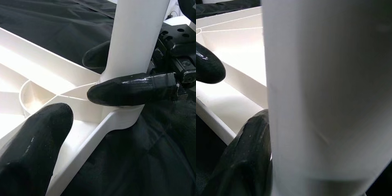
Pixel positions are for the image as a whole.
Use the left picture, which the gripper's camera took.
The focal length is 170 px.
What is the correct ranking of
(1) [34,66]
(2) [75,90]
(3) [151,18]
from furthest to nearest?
1. (1) [34,66]
2. (2) [75,90]
3. (3) [151,18]

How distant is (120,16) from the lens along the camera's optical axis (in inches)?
4.50

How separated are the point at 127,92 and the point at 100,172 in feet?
0.28

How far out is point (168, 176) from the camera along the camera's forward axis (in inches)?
6.52

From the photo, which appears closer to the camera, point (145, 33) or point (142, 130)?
point (145, 33)

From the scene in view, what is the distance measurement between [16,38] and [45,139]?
0.664 ft

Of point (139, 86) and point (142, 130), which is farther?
point (142, 130)

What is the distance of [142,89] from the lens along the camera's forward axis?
115 millimetres

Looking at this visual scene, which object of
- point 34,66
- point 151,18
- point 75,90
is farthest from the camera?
point 34,66

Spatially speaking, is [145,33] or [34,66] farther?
[34,66]

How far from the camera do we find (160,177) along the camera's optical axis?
6.45 inches

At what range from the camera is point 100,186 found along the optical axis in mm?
148

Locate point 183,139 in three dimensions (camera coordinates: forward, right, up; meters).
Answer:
(0.077, 0.041, -0.020)

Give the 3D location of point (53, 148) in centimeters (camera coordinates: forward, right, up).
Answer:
(7.1, -1.9, -2.2)

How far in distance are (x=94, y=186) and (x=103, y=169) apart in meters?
0.02

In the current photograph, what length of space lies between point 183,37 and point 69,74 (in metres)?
0.12

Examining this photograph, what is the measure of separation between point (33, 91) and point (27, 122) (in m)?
0.12

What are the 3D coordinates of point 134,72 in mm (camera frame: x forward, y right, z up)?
(126, 28, 20)

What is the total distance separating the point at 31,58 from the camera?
221 mm

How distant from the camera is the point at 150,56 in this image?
127mm

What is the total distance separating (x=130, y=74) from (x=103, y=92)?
0.084 ft

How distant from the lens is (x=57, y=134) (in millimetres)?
77

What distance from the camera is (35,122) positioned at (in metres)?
0.07
